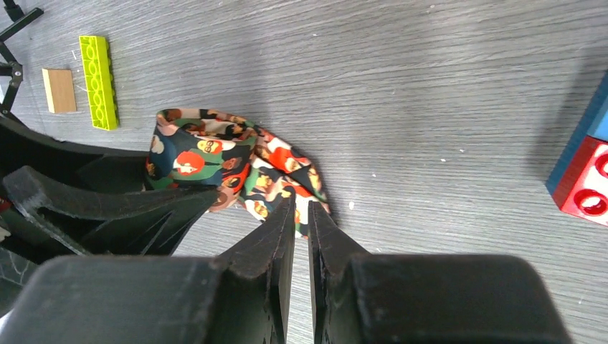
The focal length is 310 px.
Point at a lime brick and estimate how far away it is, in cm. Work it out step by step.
Position in the image: (98, 82)
Endpoints: (93, 36), (105, 129)
Span in the image = sqrt((105 - 93)^2 + (129 - 36)^2) = 94 px
Real span: about 9.6 cm
Depth = focal length * real span / span in the image = 310 * 9.6 / 94 = 31.7 cm
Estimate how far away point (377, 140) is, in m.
0.204
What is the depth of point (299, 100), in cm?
22.6
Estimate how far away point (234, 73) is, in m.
0.249
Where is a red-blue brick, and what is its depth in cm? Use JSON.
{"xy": [585, 178], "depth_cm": 12.5}
